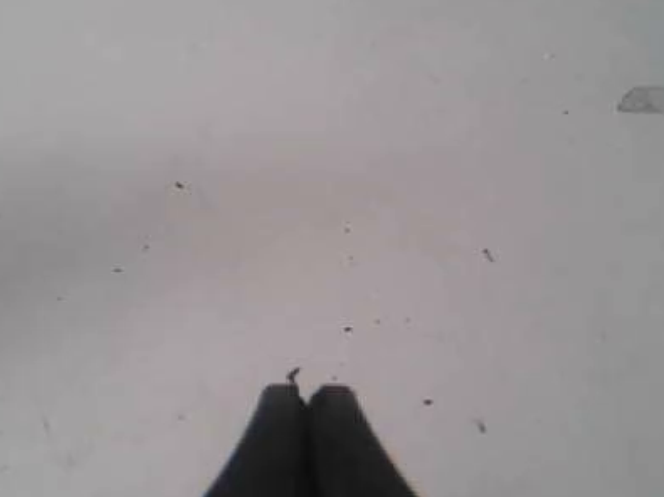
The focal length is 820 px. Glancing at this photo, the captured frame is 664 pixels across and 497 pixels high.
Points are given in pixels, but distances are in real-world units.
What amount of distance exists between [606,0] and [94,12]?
277 millimetres

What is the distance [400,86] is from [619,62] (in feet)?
0.347

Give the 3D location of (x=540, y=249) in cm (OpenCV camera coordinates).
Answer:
(7.7, 0.0, 31.2)

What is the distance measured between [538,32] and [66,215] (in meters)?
0.252

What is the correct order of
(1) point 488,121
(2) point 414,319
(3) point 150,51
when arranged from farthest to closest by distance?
1. (3) point 150,51
2. (1) point 488,121
3. (2) point 414,319

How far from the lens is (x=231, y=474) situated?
0.090 meters

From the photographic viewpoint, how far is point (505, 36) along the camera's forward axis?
423mm

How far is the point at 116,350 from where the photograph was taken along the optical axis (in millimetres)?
279

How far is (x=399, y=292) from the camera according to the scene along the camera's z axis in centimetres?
29.7

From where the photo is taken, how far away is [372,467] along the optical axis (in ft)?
0.305

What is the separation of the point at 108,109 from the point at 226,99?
0.055 m

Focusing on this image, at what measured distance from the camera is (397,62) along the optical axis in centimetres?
40.9

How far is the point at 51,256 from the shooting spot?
1.024 feet

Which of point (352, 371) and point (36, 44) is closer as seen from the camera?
point (352, 371)

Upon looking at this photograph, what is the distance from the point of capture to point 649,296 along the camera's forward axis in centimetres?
29.4

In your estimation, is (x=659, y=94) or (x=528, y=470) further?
(x=659, y=94)

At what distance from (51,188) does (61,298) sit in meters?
0.065

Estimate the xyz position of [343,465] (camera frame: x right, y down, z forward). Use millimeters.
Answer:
(1, 24, 92)

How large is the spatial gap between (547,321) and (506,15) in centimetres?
21.3

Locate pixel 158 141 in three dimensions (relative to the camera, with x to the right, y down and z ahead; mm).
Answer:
(-77, -48, 365)

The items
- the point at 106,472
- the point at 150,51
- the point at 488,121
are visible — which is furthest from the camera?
the point at 150,51

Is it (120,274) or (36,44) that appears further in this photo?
(36,44)

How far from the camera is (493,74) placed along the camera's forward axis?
0.398 metres
